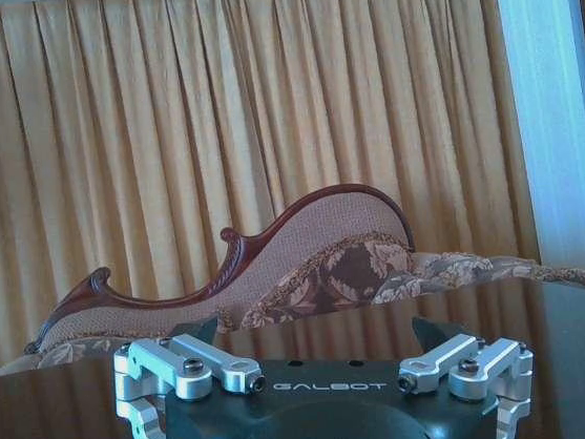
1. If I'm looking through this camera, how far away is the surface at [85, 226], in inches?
88.3 in
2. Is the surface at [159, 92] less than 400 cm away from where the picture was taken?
yes
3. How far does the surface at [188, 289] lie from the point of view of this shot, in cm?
227.8 cm
